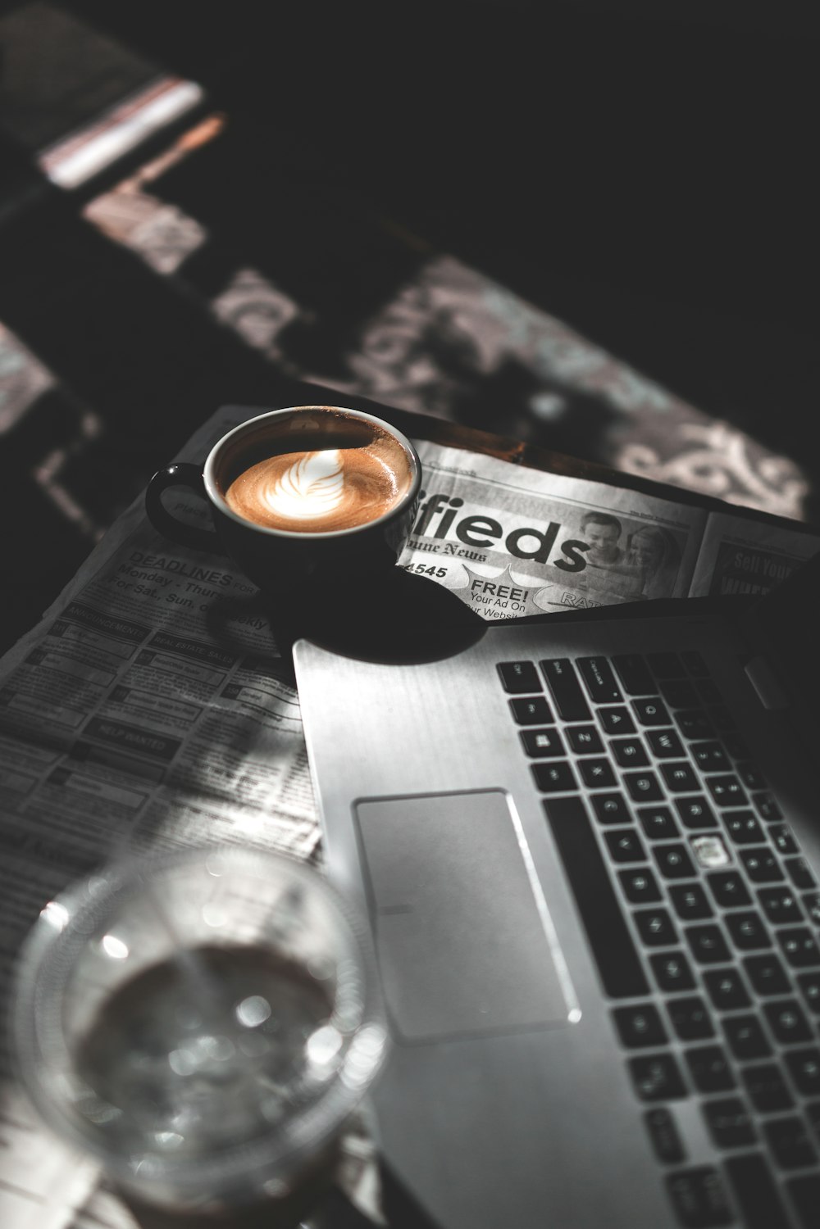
nearer the camera? the mug handle or the keyboard key at (595, 899)
Answer: The keyboard key.
distance the mug handle at (165, 515) and the black coffee mug at (290, 543)
Roughly is fine.
Answer: Approx. 0.08m.
Which is nearer to the camera, would you say: the surface at (134, 403) or the black coffee mug?
Answer: The black coffee mug.
Camera-to-surface at (3, 585) range? Roughly is fine.
Answer: Approx. 0.53m.
